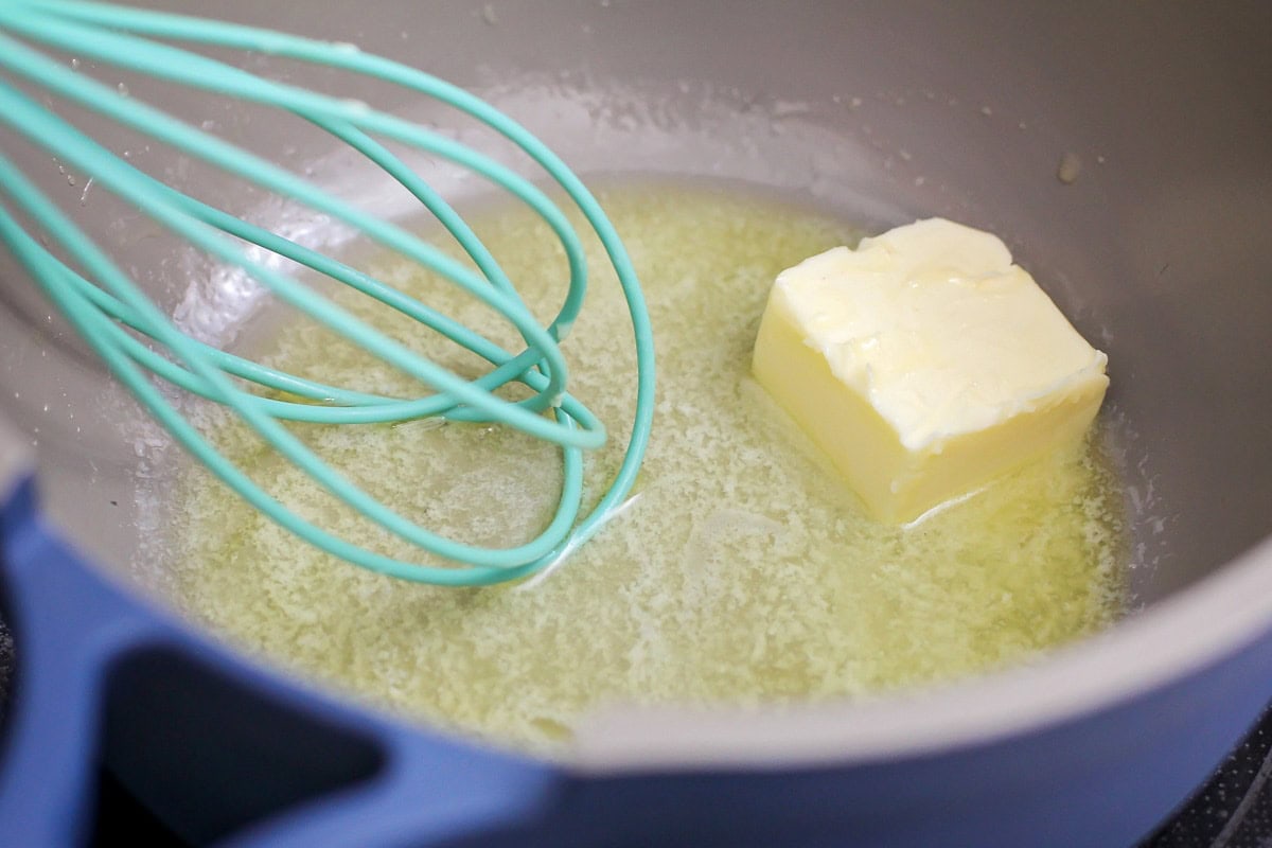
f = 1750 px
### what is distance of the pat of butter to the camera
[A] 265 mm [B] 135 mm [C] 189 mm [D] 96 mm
A

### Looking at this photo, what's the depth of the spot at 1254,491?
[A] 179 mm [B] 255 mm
B

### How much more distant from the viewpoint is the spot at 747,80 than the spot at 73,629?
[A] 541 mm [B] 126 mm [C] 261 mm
B

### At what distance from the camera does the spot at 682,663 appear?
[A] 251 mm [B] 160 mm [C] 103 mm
A

